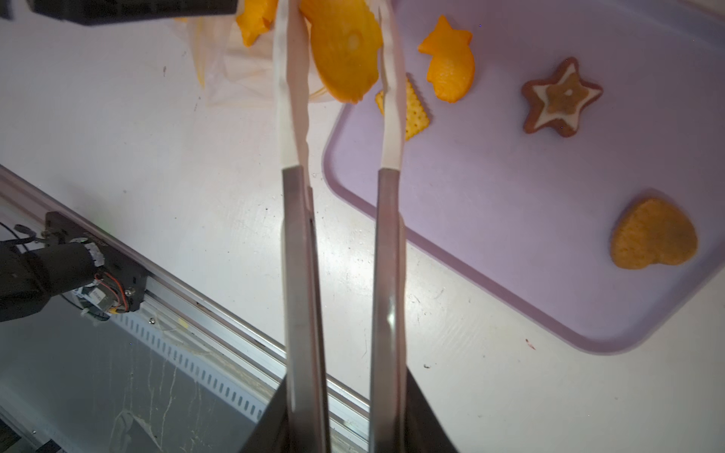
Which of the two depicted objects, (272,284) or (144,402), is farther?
(144,402)

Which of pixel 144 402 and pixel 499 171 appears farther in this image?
pixel 144 402

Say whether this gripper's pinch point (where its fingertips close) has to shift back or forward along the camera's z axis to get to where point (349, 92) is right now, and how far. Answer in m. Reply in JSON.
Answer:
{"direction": "forward", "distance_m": 0.039}

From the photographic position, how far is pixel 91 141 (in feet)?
1.152

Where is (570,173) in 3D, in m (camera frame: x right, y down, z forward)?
(0.183, -0.041, 0.212)

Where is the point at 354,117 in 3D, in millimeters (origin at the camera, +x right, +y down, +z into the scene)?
(2, -100, 250)

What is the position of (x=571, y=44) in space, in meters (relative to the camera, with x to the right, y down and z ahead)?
(0.172, -0.132, 0.197)

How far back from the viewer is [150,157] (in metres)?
0.328

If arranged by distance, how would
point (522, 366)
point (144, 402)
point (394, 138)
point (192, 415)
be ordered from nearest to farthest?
point (394, 138) < point (522, 366) < point (192, 415) < point (144, 402)

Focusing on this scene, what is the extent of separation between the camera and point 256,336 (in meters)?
0.332

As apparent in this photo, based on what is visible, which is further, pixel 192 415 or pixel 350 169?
pixel 192 415

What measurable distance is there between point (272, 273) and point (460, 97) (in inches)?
10.32

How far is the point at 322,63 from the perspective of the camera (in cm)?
12.8

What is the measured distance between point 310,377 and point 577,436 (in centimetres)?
33.7

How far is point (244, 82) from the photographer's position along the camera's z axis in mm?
276

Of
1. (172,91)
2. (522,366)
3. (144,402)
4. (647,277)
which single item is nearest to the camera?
(647,277)

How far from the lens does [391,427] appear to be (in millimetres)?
62

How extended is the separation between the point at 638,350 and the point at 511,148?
199mm

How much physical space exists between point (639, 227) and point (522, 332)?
121mm

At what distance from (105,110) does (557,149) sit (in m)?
0.518

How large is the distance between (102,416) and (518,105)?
0.766 metres

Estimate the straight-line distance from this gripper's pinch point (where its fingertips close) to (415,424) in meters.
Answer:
0.035

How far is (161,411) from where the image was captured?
0.410 metres

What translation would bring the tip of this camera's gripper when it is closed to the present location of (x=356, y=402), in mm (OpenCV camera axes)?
(5, 151, 214)

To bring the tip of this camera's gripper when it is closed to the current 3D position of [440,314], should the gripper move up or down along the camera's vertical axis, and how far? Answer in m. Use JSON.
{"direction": "down", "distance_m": 0.035}

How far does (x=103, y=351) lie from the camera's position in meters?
0.426

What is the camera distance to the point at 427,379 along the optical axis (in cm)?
28.1
